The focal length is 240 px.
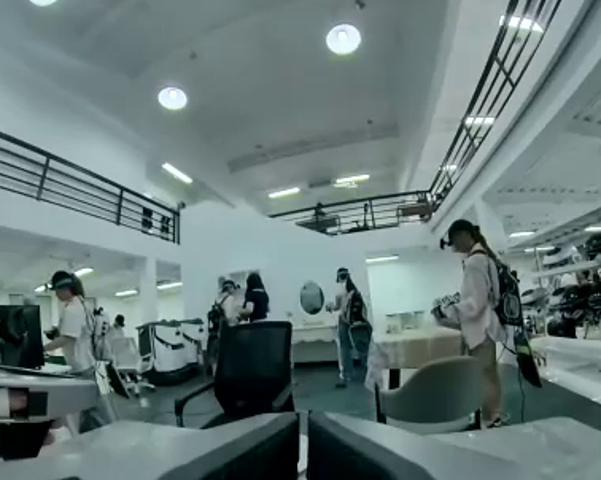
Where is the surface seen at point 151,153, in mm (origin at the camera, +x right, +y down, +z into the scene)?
(-3237, -2026, 4901)

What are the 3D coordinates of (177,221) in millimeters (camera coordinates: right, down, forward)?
(-2740, -484, 5147)

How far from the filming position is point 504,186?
2634mm

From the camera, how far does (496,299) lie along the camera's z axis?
3.933 feet

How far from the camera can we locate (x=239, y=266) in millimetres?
4333

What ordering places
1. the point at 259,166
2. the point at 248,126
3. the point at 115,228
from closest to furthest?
1. the point at 115,228
2. the point at 248,126
3. the point at 259,166

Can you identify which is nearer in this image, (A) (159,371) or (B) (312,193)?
(A) (159,371)

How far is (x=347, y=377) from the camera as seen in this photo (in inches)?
112.74

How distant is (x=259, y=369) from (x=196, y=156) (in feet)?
20.624

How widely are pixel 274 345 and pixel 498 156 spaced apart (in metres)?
3.074

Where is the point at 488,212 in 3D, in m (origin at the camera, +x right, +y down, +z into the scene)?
(2.510, -0.485, 2.789)

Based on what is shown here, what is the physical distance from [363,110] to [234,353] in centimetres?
637.6

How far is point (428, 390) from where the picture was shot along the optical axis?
68.2 centimetres

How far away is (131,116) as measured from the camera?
13.896ft

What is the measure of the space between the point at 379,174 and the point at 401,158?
1079 millimetres

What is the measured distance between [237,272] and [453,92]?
5504 mm

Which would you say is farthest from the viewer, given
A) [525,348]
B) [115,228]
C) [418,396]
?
[115,228]

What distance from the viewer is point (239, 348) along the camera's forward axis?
1267mm

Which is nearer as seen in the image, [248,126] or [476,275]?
[476,275]

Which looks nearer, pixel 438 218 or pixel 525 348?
pixel 525 348

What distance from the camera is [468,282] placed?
131.9 cm

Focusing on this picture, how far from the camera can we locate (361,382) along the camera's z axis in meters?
2.662

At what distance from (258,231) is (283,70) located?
339.3 centimetres
